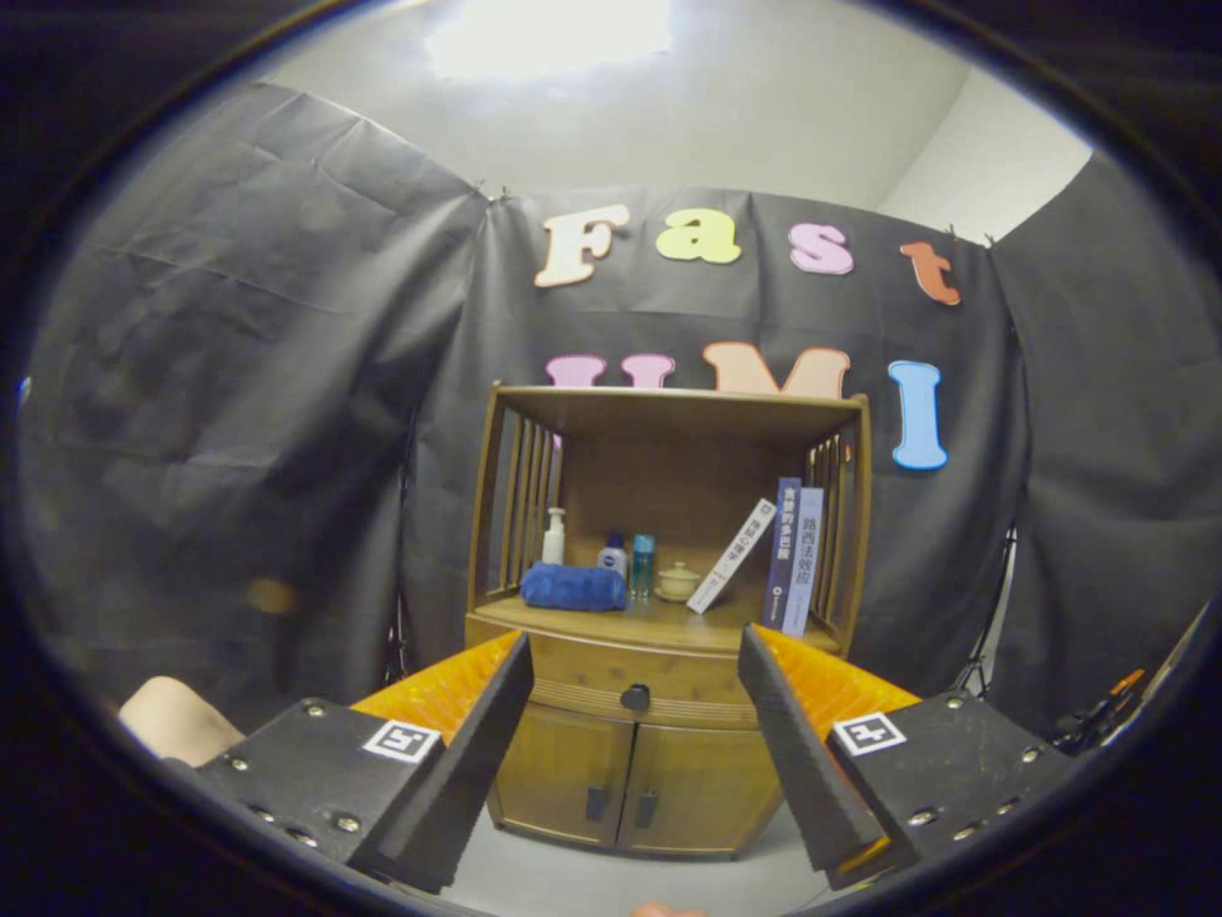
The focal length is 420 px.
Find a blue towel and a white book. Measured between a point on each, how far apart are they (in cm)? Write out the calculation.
Blue towel: at (558, 587), depth ≈ 63.3 cm
White book: at (710, 587), depth ≈ 68.3 cm
Offset across the image ≈ 25.2 cm
Depth offset = 68.3 - 63.3 = 5.0 cm
Straight-line distance = √(offset across the image² + depth offset²) = √(25.2² + 5.0²) = 25.7 cm
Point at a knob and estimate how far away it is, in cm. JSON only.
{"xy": [637, 698], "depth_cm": 46.4}
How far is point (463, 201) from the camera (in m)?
1.04
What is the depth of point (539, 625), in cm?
54.3
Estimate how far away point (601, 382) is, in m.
1.00
